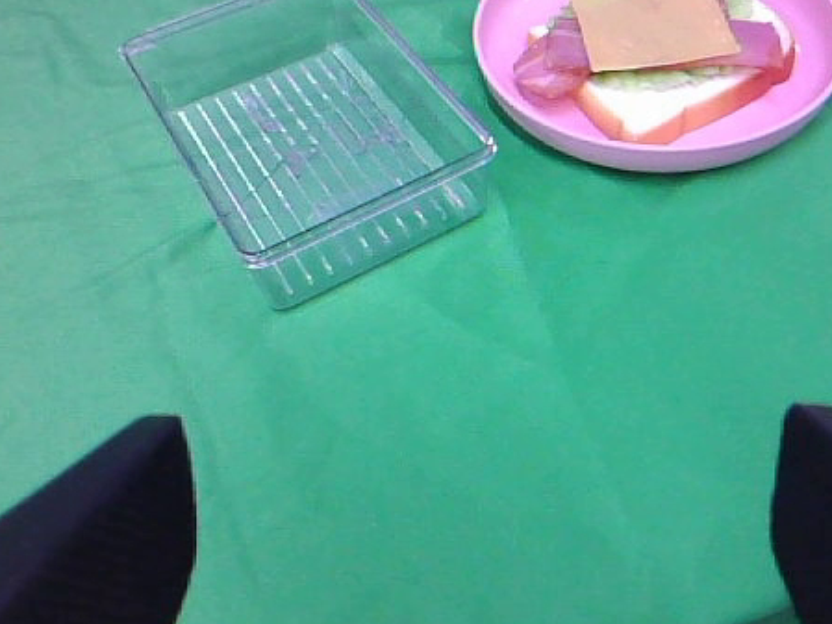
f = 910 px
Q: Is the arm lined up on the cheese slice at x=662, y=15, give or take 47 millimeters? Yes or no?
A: No.
